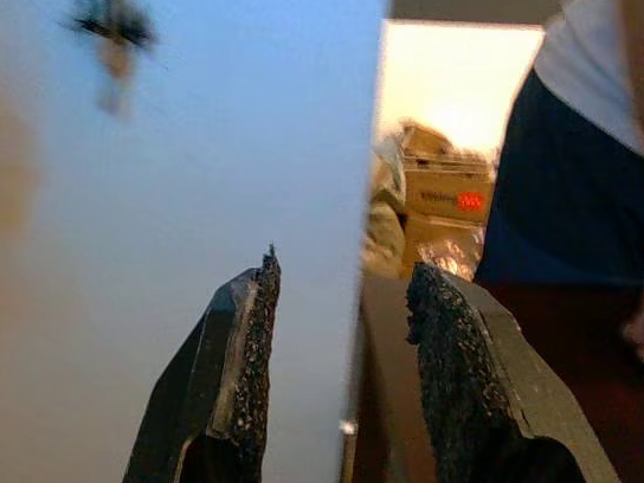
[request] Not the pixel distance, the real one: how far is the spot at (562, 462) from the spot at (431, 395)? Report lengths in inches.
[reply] ~1.2 inches
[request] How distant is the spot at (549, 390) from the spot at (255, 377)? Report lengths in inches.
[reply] ~1.8 inches
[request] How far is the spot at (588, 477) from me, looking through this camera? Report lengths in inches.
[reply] ~2.6 inches
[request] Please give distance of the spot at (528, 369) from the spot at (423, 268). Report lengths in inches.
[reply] ~1.3 inches
